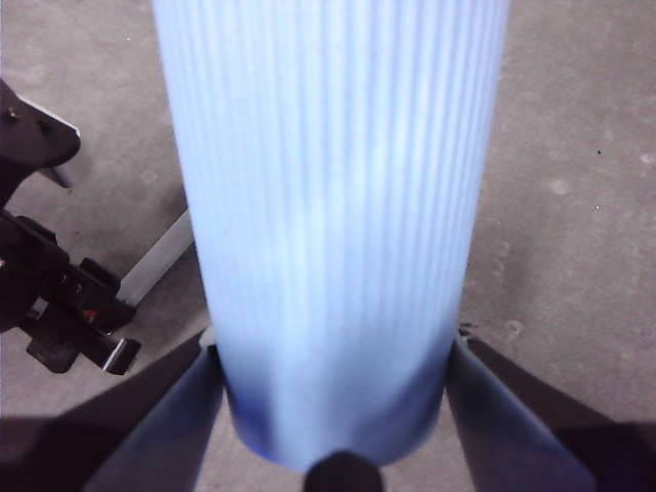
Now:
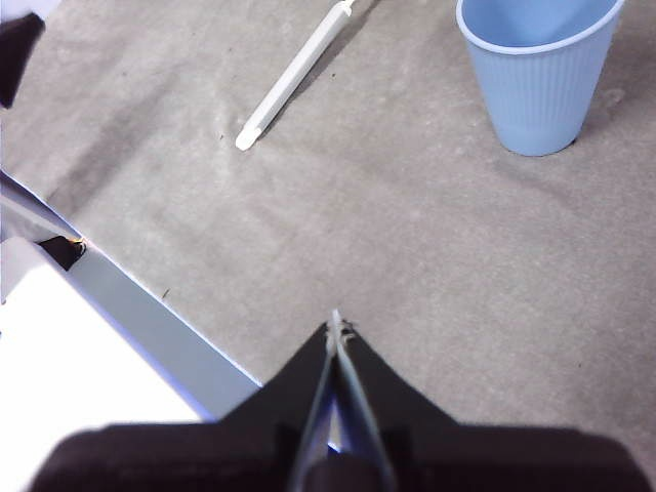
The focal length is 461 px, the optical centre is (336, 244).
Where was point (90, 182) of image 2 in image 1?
out of view
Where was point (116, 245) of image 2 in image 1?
out of view
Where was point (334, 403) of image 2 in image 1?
on the gripper
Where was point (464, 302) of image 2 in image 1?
out of view
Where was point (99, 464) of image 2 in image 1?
on the gripper
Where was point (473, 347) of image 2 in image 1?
out of view
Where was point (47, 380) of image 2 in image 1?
out of view
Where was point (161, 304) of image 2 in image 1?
out of view
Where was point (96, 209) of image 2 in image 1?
out of view
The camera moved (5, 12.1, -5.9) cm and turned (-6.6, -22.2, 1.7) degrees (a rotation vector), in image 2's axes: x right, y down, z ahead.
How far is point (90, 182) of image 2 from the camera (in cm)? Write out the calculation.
In image 1: out of view, so can't triangulate
Depth by eye ≈ 48.0 cm
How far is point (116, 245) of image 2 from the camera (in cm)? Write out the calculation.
In image 1: out of view, so can't triangulate
Depth by eye ≈ 42.7 cm
